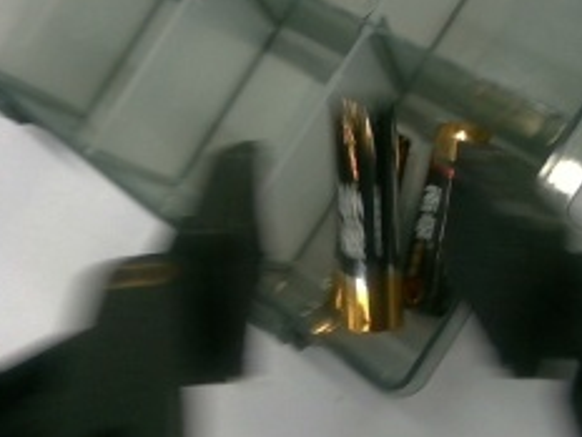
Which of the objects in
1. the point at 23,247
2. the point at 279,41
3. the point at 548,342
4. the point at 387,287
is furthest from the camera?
the point at 23,247

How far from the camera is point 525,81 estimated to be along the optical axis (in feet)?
0.475

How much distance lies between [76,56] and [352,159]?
11.0 cm

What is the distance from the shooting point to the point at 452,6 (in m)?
0.152

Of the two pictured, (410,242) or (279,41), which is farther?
(279,41)

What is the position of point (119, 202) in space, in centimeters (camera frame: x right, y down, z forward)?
(-5.8, -0.6, 18.8)

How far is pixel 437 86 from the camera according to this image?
131 mm

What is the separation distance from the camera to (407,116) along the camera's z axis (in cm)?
15.4

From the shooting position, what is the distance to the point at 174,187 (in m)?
0.179

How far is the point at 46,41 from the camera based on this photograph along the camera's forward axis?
169 mm

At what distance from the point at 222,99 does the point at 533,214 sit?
12.0 cm

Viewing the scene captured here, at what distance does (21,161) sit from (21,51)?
55mm

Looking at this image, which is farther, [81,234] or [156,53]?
[81,234]

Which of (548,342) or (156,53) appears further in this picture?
(156,53)

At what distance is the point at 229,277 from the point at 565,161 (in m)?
0.072

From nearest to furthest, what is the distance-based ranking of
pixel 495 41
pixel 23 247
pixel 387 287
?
pixel 387 287, pixel 495 41, pixel 23 247

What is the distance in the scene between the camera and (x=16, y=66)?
0.542 ft

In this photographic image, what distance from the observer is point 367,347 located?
14.8 centimetres

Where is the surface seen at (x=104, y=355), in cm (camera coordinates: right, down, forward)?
(-2.1, 1.5, 6.2)

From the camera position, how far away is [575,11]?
14.2cm

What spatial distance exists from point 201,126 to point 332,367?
0.084 metres

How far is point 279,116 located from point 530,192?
102 mm

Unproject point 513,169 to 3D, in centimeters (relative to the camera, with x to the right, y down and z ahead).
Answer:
(3.7, -0.8, 8.9)
